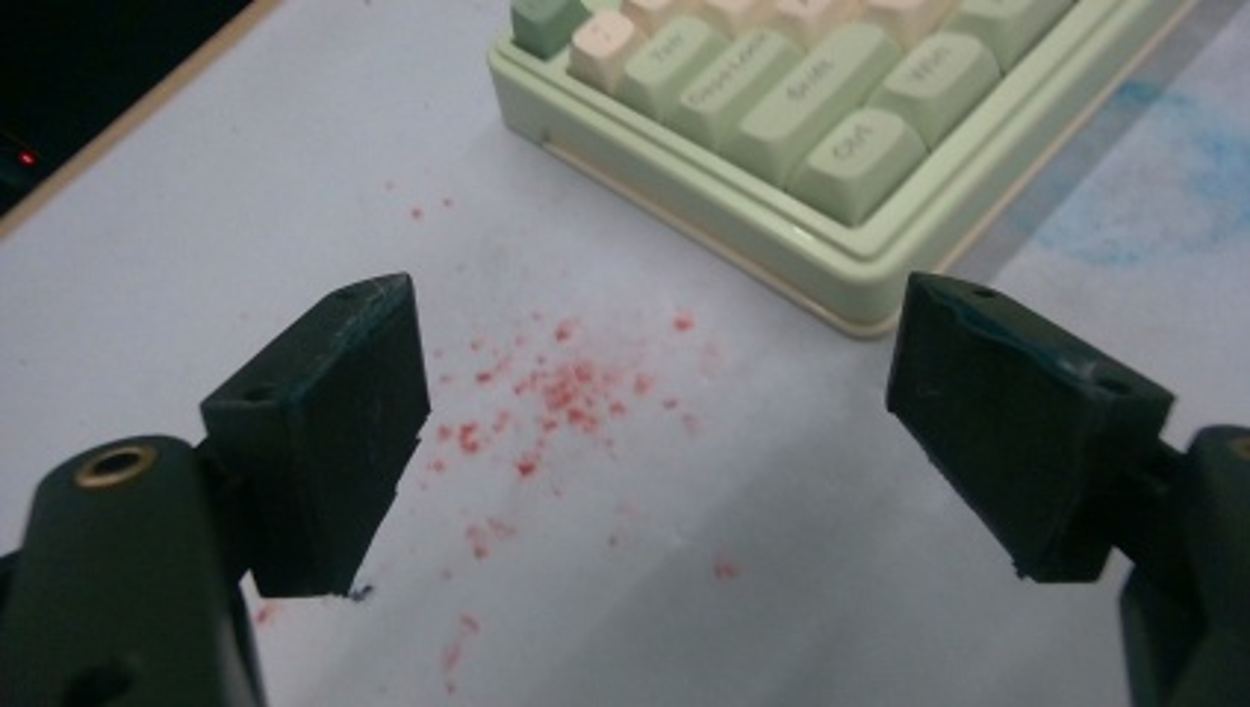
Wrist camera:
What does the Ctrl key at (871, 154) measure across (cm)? ~2.3 cm.
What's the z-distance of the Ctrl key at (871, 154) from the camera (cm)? ~12.2 cm.
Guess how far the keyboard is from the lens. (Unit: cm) ~13.3 cm.
